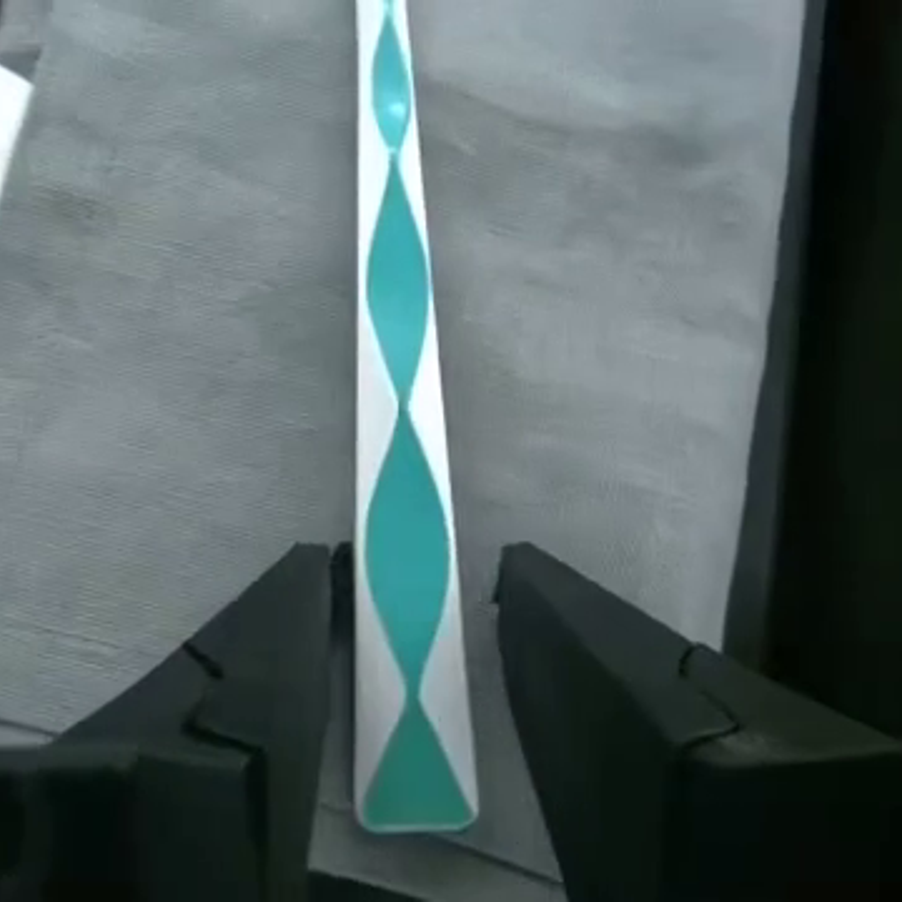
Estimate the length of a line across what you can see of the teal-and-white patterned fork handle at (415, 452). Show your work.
Real size ≈ 10.5 cm
Endpoints: (415, 86), (415, 833)
Size in the image = 833 - 86 = 747 px
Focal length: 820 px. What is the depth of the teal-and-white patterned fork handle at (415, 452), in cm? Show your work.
Depth = focal length × real size / size in the image = 820 × 10.5 / 747 = 11.5 cm
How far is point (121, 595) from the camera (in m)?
0.114
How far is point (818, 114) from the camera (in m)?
0.126
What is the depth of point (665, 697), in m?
0.065
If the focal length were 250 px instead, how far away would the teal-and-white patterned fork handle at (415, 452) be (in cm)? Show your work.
Depth = focal length × real size / size in the image = 250 × 10.5 / 747 = 3.5 cm
